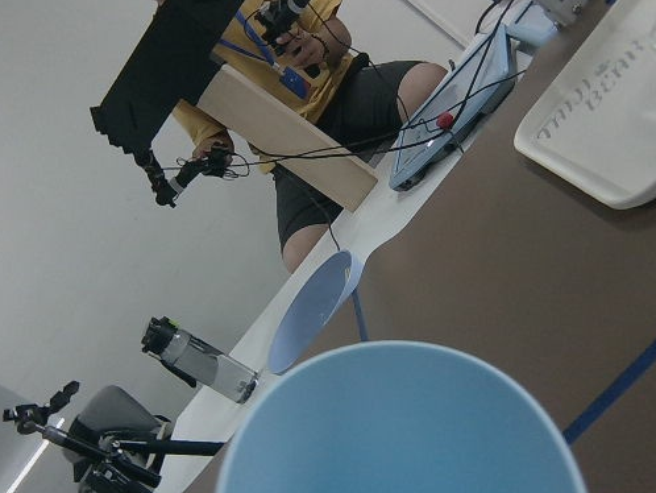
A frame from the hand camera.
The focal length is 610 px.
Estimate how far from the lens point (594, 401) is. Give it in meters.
The camera sees point (594, 401) at a depth of 0.336 meters.

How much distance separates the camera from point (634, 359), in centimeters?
Along the camera's viewing axis, point (634, 359) is 34.1 centimeters out.

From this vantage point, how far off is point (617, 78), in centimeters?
From the lens, point (617, 78) is about 54.8 centimeters away.

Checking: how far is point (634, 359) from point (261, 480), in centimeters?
Measured point to point, point (634, 359) and point (261, 480) are 25.6 centimeters apart.

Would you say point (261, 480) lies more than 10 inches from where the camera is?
no

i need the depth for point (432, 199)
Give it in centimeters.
The z-distance from the camera to point (432, 199) is 73.4 centimeters.

